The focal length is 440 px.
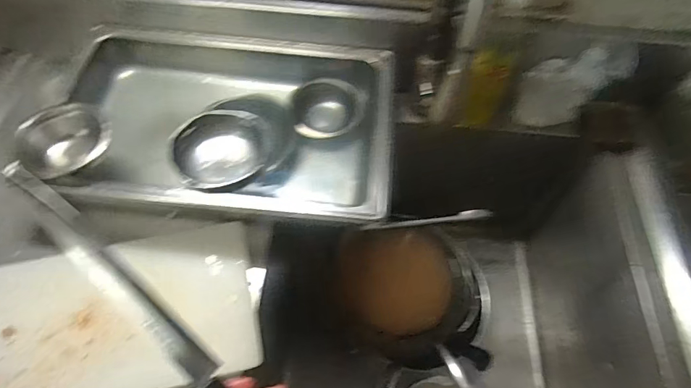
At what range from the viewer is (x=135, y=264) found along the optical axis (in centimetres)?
70.8

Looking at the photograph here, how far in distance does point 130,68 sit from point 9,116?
27.3 cm

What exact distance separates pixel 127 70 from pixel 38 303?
1.442 feet

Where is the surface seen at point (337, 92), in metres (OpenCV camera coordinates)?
(-0.014, -0.186, 0.794)

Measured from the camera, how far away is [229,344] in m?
0.61

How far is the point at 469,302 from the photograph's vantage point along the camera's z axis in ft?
3.09

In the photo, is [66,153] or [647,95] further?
[647,95]

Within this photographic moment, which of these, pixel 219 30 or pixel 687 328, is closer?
pixel 687 328

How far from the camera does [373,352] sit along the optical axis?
89.1 centimetres

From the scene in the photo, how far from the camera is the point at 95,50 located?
798mm

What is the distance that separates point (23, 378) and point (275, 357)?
0.45m

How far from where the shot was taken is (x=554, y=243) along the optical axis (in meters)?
1.02

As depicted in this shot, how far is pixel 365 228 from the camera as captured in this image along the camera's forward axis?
0.97m

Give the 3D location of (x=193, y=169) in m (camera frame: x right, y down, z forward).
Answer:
(-0.235, -0.039, 0.675)

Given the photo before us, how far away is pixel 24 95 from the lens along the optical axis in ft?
2.90

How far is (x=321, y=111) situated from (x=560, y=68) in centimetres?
42.7

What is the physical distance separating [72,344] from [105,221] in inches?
7.36

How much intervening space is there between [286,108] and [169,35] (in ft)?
0.91

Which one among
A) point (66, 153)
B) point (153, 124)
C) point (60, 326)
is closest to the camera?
point (60, 326)

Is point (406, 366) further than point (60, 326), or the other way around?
point (406, 366)

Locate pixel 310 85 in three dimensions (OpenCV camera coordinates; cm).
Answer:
(-6.4, -19.8, 79.0)

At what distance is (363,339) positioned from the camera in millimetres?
902

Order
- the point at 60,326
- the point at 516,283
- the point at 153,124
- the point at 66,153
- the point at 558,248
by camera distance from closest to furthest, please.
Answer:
the point at 60,326
the point at 66,153
the point at 153,124
the point at 558,248
the point at 516,283
